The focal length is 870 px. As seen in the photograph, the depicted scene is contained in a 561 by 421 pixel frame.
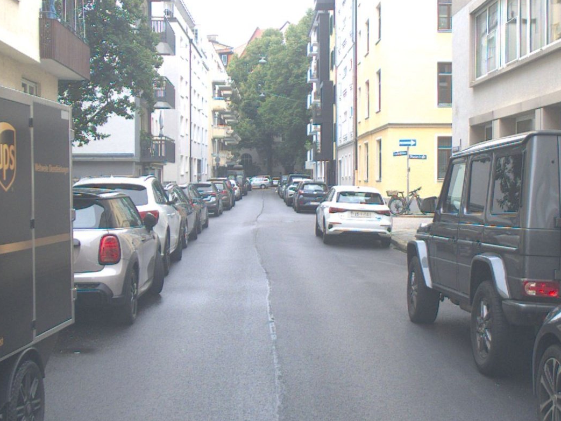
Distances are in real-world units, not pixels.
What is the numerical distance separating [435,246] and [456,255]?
99 cm

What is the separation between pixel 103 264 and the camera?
9193 millimetres

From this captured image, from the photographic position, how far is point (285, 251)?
19.3 meters

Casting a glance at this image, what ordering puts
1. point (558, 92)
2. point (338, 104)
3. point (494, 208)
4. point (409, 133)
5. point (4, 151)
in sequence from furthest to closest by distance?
point (338, 104)
point (409, 133)
point (558, 92)
point (494, 208)
point (4, 151)

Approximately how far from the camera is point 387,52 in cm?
4037

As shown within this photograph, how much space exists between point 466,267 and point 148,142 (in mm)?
36350

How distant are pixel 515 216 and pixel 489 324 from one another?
38.6 inches

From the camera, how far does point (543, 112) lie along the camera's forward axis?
17.6 m

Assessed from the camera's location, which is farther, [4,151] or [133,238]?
[133,238]

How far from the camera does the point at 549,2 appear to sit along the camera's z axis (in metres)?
17.6

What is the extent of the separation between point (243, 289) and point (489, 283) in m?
5.91

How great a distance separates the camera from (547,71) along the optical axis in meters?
17.6

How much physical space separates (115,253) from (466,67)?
57.4 ft

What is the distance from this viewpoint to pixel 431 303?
9931 mm

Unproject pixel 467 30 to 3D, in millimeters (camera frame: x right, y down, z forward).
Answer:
(5285, -4832, 24396)

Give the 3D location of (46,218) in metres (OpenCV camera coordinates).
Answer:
(-1.39, 0.04, 5.16)

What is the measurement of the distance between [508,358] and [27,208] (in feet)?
13.9

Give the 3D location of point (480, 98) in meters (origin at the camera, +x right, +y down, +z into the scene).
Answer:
(5.33, -2.85, 23.04)

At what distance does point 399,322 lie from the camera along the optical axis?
10117mm

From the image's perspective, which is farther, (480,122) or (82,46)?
(82,46)

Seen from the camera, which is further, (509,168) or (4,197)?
(509,168)

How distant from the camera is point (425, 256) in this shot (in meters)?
9.83

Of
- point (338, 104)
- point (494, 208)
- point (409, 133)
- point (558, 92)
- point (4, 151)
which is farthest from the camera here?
point (338, 104)
